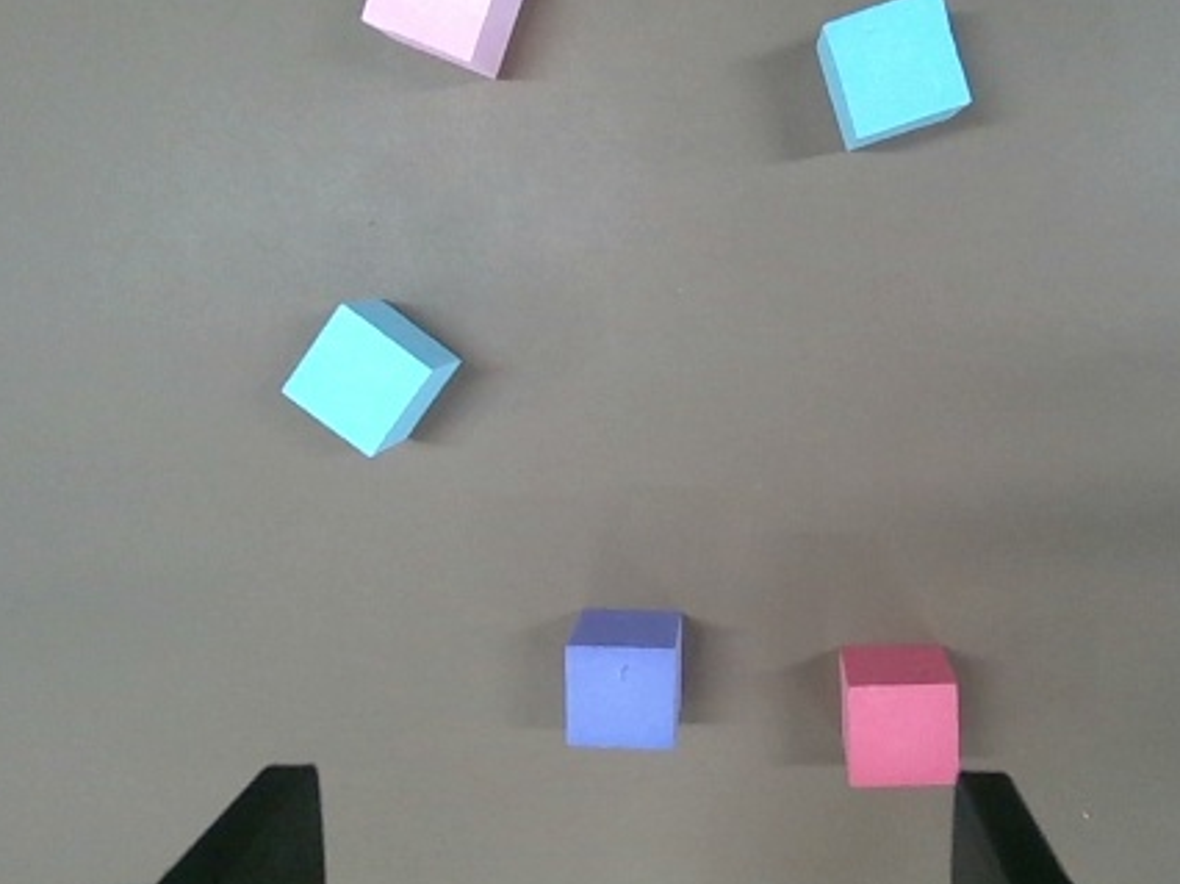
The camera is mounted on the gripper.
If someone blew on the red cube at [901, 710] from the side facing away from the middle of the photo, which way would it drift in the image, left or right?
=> left
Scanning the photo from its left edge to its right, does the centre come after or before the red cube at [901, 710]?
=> before
